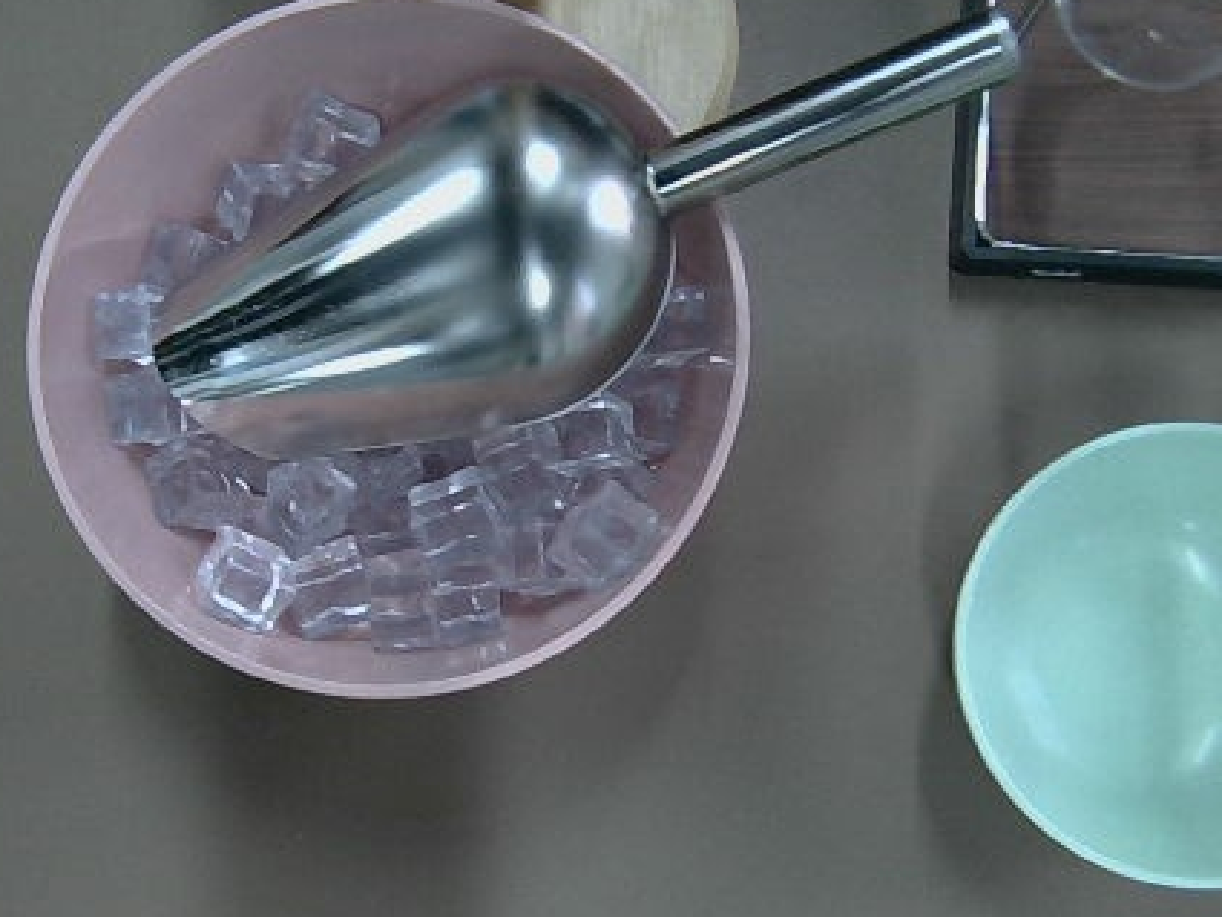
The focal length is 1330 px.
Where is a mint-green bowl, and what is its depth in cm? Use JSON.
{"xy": [1194, 622], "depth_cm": 43.2}
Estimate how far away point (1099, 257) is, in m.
0.436
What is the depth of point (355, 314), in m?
0.360
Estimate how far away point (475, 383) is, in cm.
36.5
